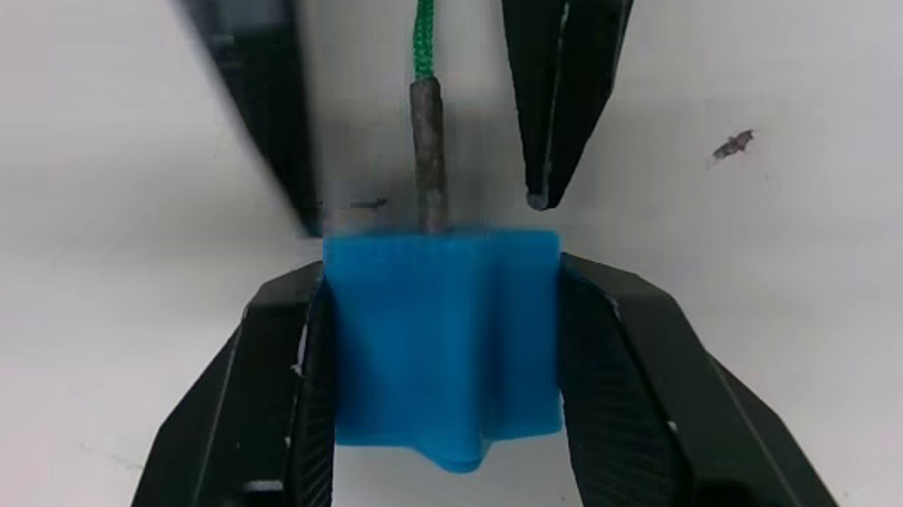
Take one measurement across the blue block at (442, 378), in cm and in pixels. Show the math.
Physical span: about 2.9 cm
Endpoints: (441, 234), (444, 468)
Span in pixels = sqrt((444 - 441)^2 + (468 - 234)^2) = 234 px
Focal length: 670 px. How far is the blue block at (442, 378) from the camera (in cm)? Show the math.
Distance = focal length * physical span / span in pixels = 670 * 2.9 / 234 = 8.3 cm
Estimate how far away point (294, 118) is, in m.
0.079
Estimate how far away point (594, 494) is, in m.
0.079
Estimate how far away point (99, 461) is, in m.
0.104
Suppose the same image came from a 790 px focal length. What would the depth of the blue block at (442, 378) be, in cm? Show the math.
Distance = focal length * physical span / span in pixels = 790 * 2.9 / 234 = 9.8 cm
